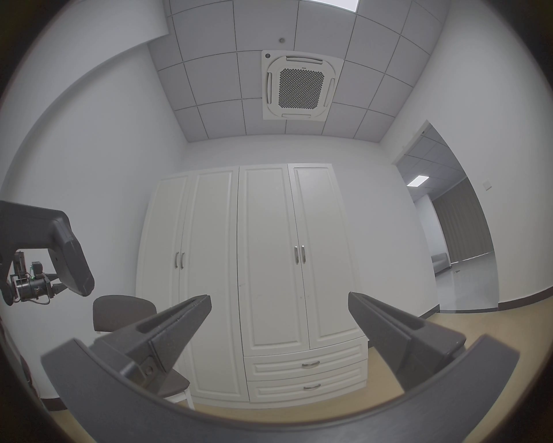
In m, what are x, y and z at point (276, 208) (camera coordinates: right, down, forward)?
(0.000, -0.089, 1.045)

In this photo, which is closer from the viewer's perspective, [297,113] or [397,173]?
[297,113]

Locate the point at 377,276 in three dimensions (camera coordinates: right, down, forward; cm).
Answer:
(114.4, 61.7, 143.1)

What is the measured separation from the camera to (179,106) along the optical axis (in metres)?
1.459

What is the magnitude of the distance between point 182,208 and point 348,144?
2.590m

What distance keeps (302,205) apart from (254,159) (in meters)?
1.239

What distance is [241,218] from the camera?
100.6cm

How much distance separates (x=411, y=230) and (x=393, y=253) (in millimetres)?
548

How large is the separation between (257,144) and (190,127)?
104.9 centimetres

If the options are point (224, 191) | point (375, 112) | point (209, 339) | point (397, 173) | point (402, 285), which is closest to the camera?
point (209, 339)

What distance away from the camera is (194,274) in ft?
2.795

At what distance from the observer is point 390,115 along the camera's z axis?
1760 millimetres

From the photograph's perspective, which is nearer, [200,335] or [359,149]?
[200,335]

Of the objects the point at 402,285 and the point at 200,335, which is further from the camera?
the point at 402,285

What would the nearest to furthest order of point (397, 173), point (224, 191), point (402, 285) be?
1. point (224, 191)
2. point (402, 285)
3. point (397, 173)

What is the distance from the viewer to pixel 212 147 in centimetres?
201.1

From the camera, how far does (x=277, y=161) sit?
76.50 inches

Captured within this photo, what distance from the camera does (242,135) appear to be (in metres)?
2.121

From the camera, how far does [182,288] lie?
2.661 ft

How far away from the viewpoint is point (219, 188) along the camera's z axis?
1.086 m

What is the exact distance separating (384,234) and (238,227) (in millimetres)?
1745

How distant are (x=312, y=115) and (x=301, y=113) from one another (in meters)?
0.174

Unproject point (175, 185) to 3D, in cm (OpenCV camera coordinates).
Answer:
(-84.1, -30.6, 108.8)
